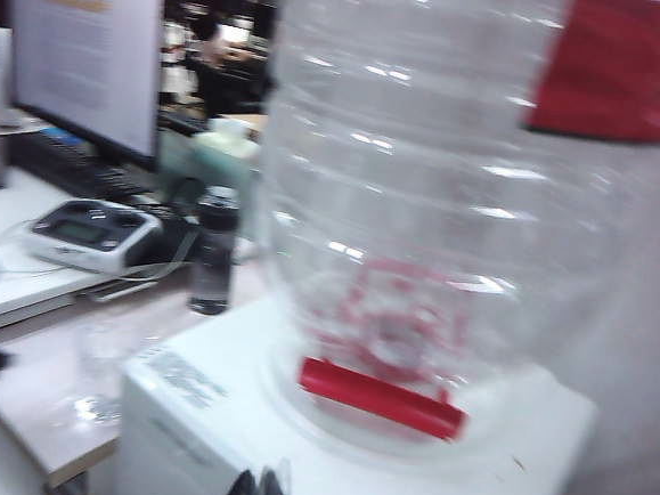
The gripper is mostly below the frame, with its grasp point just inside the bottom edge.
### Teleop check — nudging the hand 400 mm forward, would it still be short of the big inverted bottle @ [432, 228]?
no

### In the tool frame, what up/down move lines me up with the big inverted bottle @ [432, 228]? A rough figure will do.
down 3 cm

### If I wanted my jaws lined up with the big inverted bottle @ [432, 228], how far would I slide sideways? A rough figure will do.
right 7 cm

